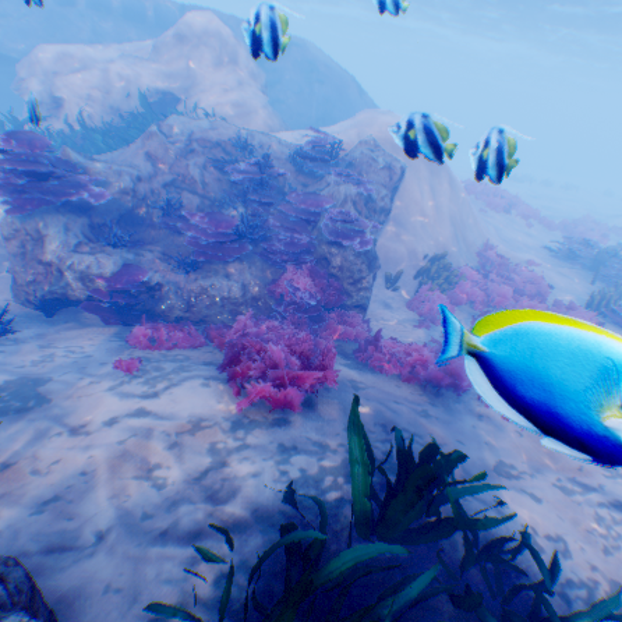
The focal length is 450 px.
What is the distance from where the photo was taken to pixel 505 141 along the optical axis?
4.35m

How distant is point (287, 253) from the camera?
8807mm

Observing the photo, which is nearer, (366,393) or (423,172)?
(366,393)

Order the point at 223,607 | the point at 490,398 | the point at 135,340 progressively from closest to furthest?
the point at 490,398 → the point at 223,607 → the point at 135,340

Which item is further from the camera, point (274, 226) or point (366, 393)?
point (274, 226)

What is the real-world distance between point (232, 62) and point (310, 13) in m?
49.6

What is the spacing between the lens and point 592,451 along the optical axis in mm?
1242

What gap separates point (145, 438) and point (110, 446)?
1.00 feet

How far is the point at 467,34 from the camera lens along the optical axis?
47.4m

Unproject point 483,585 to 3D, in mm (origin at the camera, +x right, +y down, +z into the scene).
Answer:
(1459, 2308, 3689)

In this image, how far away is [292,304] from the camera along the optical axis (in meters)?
7.86

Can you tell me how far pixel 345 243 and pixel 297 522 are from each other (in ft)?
18.1

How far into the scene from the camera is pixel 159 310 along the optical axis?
8179 mm

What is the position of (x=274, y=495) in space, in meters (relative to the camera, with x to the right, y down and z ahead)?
(-0.31, 1.63, 3.97)

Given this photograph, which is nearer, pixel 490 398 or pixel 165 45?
pixel 490 398

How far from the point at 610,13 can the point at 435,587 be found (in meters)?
39.7

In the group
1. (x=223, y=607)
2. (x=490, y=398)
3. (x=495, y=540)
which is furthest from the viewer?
(x=495, y=540)

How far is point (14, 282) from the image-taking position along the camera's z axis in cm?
872

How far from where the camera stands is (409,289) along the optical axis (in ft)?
38.2

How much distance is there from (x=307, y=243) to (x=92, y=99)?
935 centimetres

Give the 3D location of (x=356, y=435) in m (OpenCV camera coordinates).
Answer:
(0.36, 0.97, 3.46)

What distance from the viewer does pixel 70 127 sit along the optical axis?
13183mm

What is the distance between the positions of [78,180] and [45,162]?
58 cm
